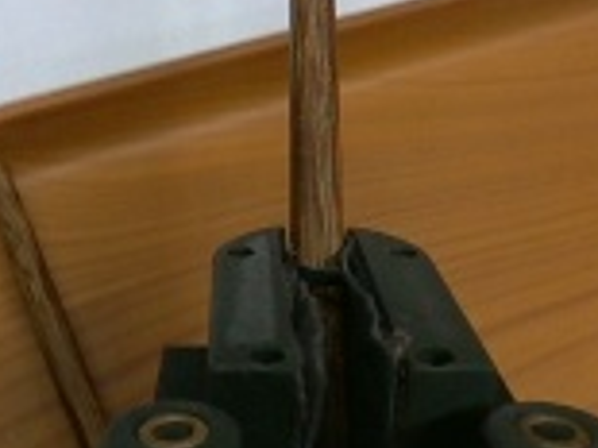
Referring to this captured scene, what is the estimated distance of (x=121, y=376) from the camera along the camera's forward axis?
0.130 meters

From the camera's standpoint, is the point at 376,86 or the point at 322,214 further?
the point at 376,86

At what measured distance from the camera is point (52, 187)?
0.143m

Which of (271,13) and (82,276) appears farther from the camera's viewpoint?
(271,13)

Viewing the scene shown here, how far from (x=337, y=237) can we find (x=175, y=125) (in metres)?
0.061

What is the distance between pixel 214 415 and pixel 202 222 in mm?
77

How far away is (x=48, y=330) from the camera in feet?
0.421

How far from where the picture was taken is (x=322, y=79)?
0.116 metres

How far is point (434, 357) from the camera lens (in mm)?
80

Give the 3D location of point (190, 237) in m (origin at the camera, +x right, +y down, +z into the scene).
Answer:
(-0.019, 0.002, 0.145)

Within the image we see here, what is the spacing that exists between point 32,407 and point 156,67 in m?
0.062

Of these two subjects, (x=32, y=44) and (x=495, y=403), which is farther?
(x=32, y=44)

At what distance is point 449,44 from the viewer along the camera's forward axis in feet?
0.588

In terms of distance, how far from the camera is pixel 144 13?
0.172m

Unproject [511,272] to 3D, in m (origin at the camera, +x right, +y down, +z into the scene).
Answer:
(0.039, 0.009, 0.157)

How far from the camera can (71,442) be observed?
0.123 meters

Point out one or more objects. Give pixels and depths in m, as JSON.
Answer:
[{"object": "brown wooden chopstick", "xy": [306, 44], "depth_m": 0.118}]
